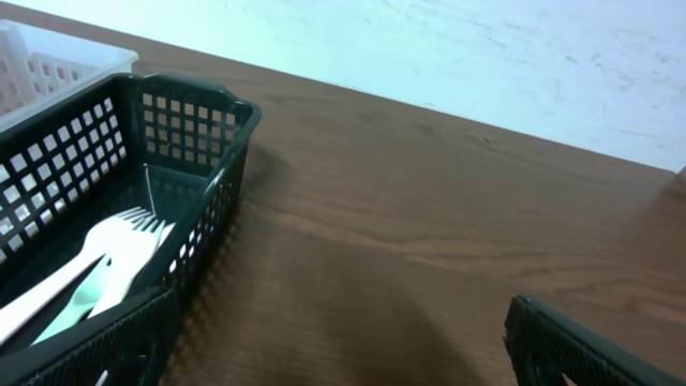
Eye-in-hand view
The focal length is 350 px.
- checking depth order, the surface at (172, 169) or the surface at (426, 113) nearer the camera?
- The surface at (172, 169).
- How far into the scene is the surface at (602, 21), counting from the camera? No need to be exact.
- 47 cm.
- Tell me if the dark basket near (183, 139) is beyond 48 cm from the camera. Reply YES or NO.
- NO.
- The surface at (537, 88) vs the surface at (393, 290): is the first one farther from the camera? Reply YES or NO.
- YES.
